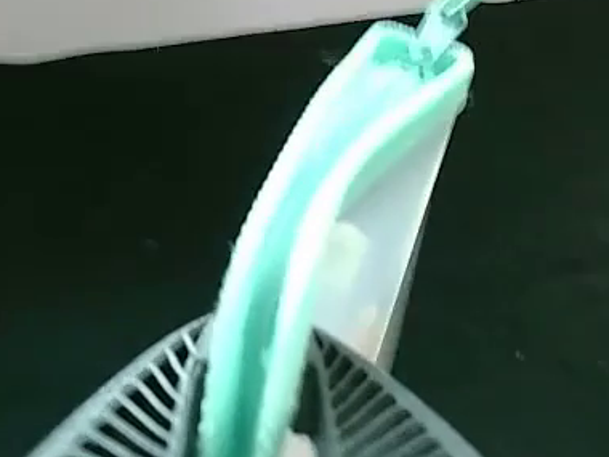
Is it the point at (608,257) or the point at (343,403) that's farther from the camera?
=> point at (608,257)
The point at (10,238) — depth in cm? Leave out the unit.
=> 51.1
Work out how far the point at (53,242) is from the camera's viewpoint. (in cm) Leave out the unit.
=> 50.9
